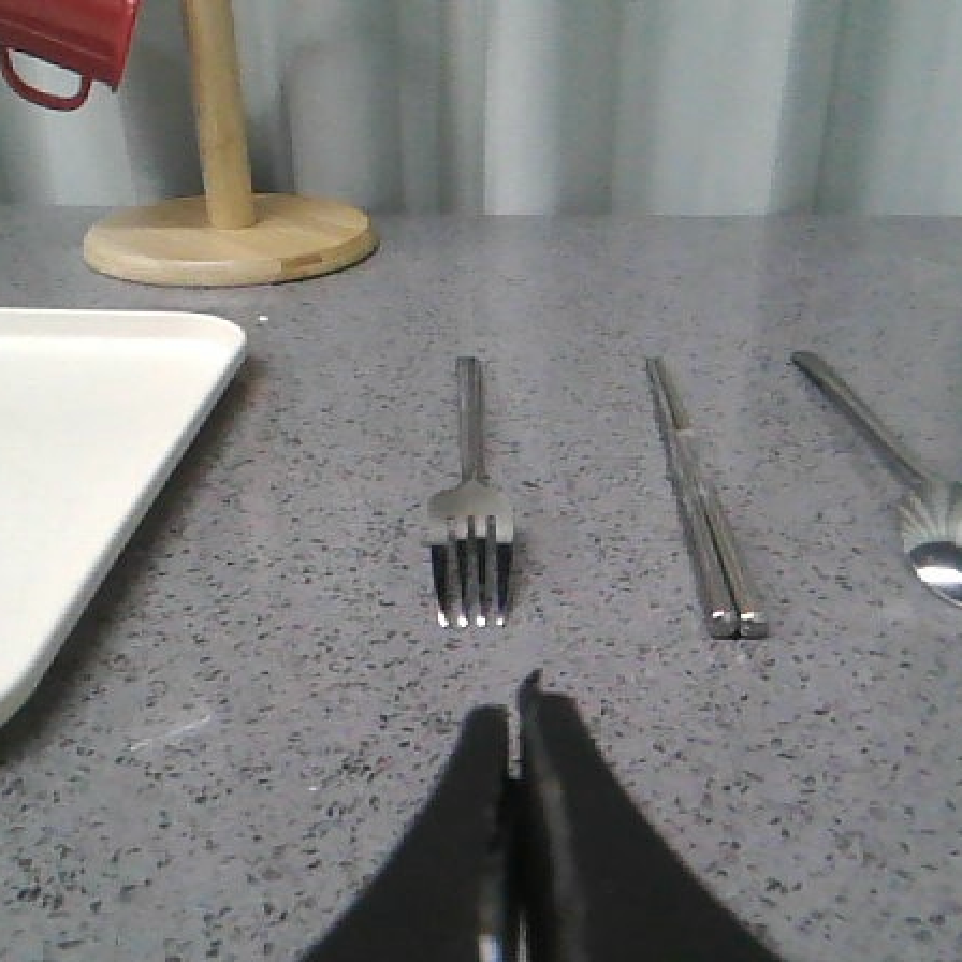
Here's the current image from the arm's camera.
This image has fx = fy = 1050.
Which is closer to the gripper's fingertips, the tray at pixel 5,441 or the fork at pixel 473,514? fork
